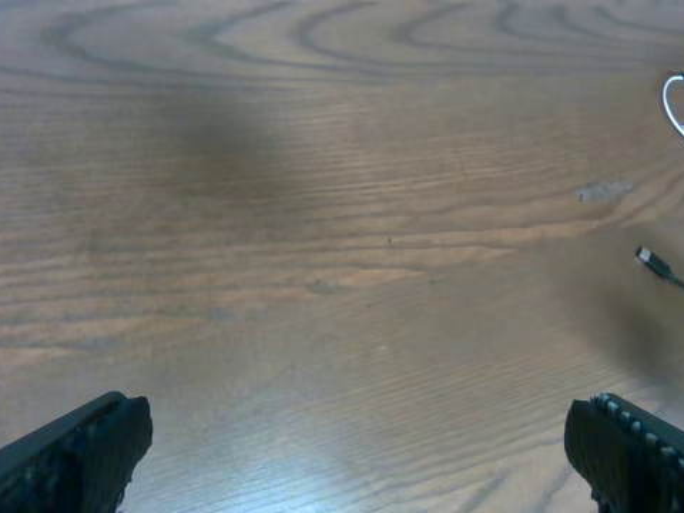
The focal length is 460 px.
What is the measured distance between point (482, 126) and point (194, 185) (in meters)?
0.29

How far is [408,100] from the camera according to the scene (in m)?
0.45

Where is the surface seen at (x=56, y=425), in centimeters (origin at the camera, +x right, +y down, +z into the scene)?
(-4.8, 2.8, 7.9)

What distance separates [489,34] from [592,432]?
516 mm

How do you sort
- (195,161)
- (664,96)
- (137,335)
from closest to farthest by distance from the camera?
(137,335) < (195,161) < (664,96)

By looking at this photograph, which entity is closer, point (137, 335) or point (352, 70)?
point (137, 335)

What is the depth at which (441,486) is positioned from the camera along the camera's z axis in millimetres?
360

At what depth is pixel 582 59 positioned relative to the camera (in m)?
0.54

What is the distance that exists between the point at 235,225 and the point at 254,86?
0.13 meters

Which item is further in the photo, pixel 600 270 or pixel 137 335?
pixel 600 270

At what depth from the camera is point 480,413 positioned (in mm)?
384

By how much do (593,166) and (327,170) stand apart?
0.30 m

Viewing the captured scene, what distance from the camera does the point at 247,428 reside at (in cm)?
33.5

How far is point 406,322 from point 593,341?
19.5 centimetres

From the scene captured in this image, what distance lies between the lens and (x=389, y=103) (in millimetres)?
446

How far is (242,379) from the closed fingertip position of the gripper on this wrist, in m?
0.27

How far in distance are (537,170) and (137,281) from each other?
15.42 inches

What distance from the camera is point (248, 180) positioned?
38.6 centimetres

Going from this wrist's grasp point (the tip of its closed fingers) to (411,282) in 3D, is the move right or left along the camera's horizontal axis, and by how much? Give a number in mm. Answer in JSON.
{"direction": "right", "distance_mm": 57}

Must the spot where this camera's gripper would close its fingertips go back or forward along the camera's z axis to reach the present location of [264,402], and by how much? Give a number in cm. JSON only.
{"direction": "forward", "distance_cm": 24.8}

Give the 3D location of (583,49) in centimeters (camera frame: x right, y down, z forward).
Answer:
(29.3, -25.2, 54.5)

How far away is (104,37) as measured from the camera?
0.39 m

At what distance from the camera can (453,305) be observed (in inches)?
15.94

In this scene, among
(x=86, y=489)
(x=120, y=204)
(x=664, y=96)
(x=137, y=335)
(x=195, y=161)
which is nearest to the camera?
(x=86, y=489)

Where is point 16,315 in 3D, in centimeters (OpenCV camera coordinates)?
(-21.8, 4.0, 31.7)

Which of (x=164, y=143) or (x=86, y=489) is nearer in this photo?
(x=86, y=489)

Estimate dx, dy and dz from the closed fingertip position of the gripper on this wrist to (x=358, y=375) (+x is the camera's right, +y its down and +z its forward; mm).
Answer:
(10, 60, 271)
